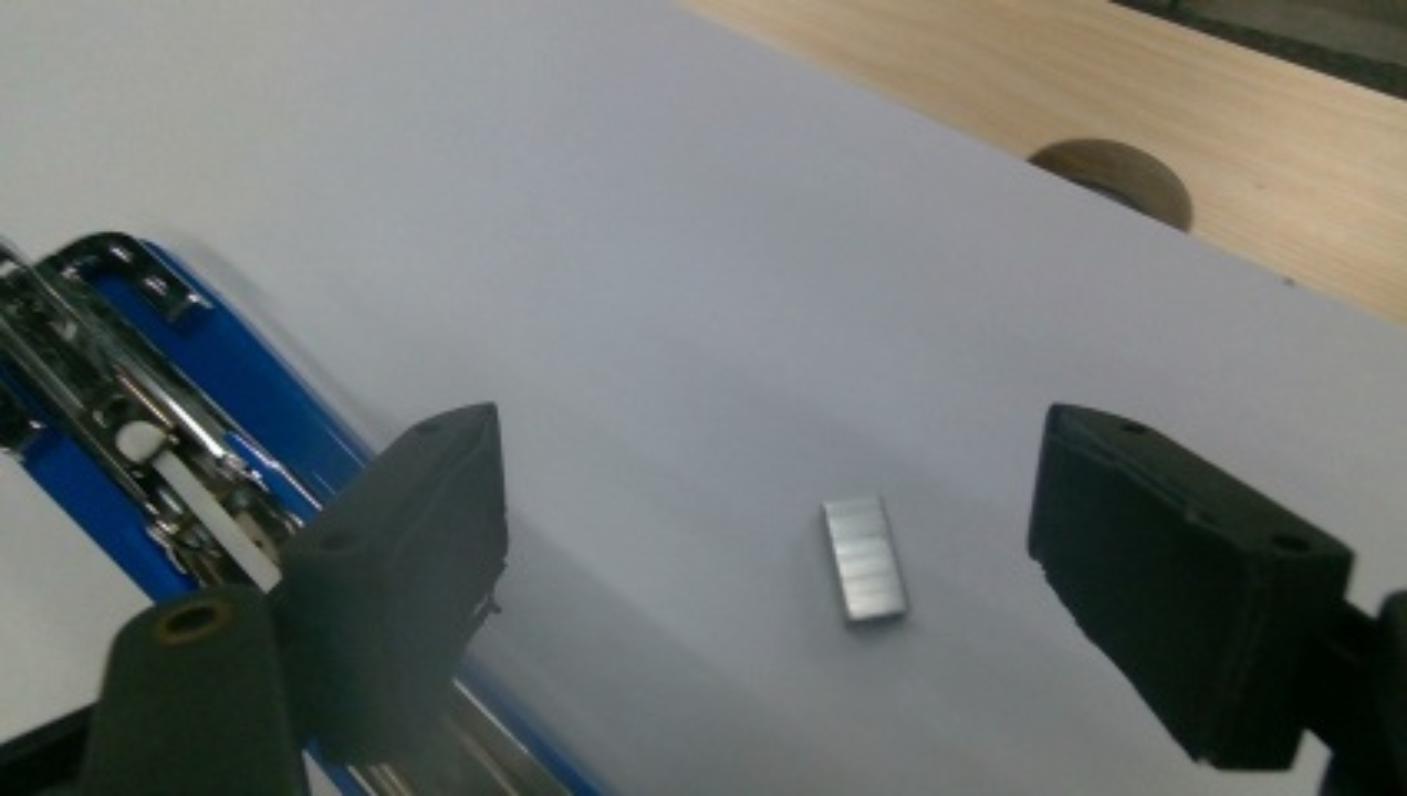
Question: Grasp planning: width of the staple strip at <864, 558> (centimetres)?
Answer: 1.3 cm or so.

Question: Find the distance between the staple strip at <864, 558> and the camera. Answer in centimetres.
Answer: I'd say 14.5 cm.

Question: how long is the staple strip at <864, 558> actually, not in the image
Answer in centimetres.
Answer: around 2.4 cm

